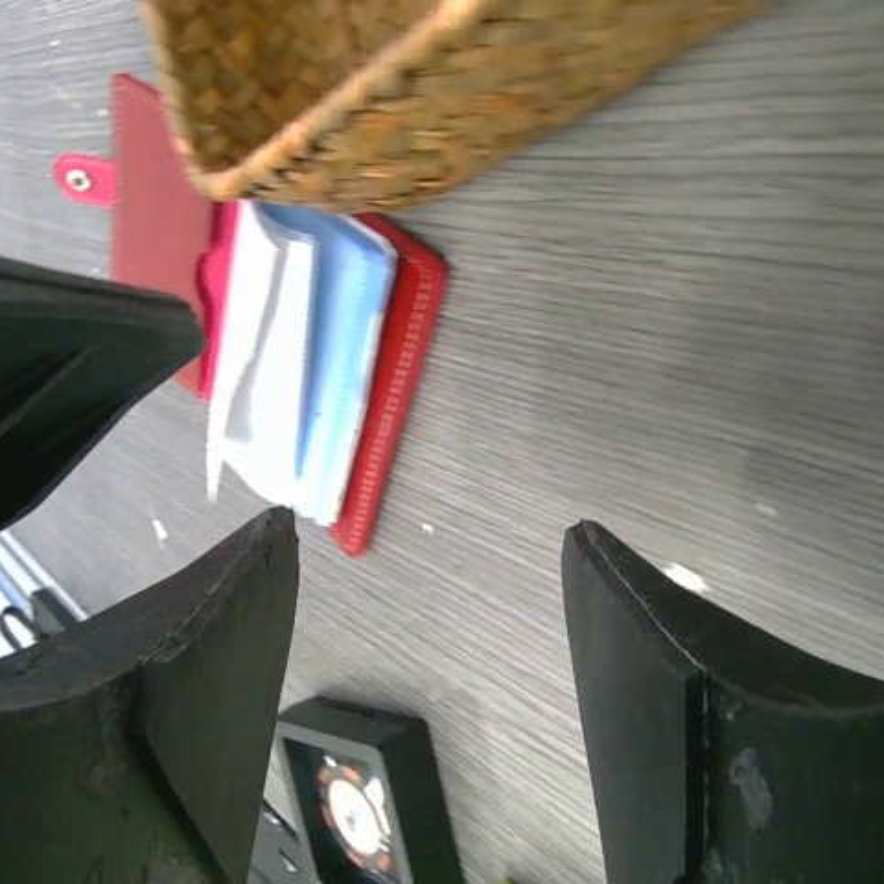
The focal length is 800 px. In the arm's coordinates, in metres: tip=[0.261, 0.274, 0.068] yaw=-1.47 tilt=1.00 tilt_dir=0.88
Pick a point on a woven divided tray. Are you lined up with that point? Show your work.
Woven divided tray: at (350, 102)
Spot straight below the gripper: (604, 481)
Gap right in the picture ~ -0.007 m
Gap up in the picture ~ 0.075 m
Picture right, in the arm's axes = (cos(yaw), sin(yaw)) = (cos(-1.47), sin(-1.47)) = (0.101, -0.995)
Picture up, in the arm's axes = (-sin(yaw), cos(yaw)) = (0.995, 0.101)
Move = gap right * picture right + gap up * picture up = -0.007 * (0.101, -0.995) + 0.075 * (0.995, 0.101) = (0.074, 0.015) m
New position = tip + move = (0.261, 0.274) + (0.074, 0.015) = (0.335, 0.289) m
Length of the move = sqrt(0.074**2 + 0.015**2) = 0.076 m
Lined up (within 0.02 m)? 0.076 >= 0.02, so no
